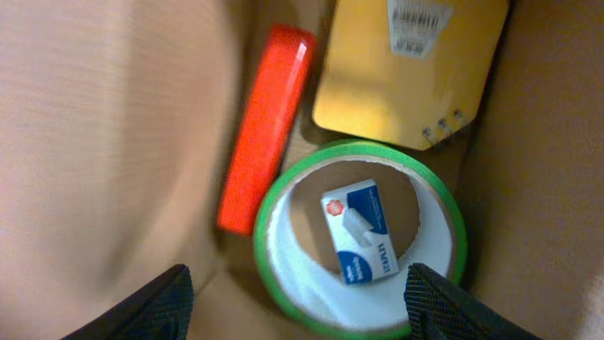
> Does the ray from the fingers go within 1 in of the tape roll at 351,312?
no
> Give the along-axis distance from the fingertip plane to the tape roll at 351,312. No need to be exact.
approx. 3 cm
